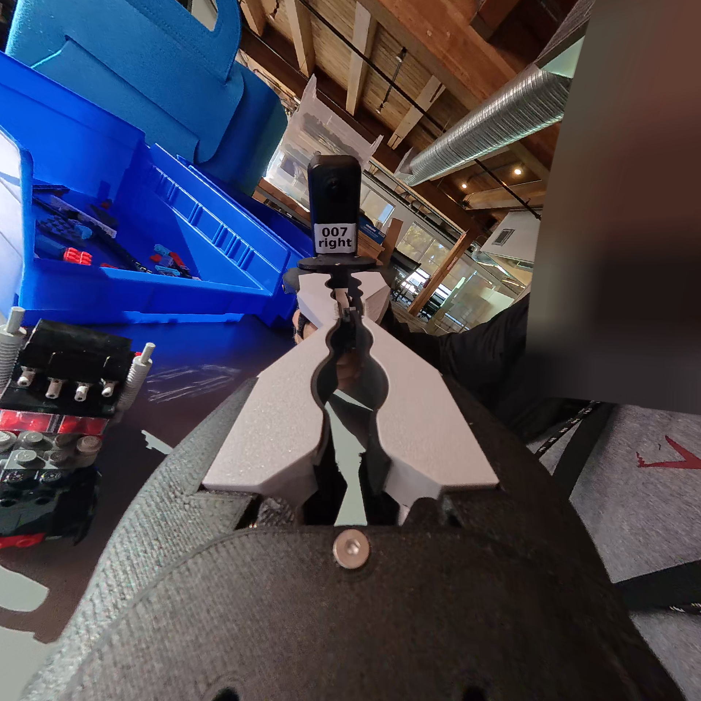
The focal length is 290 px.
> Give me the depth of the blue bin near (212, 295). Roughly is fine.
0.26 m
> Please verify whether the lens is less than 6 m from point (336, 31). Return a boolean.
True
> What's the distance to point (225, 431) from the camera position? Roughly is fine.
0.08 m
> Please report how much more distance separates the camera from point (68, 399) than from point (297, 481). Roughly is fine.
0.05 m
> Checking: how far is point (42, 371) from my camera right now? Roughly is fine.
0.11 m
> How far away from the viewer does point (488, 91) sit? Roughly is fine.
3.05 m
